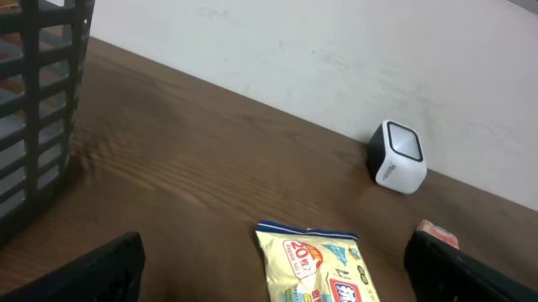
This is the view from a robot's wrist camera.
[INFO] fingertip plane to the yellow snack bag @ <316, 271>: 10.7 cm
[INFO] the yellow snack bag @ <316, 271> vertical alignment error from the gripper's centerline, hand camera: down: 13.9 cm
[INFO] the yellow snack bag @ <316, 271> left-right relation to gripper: right
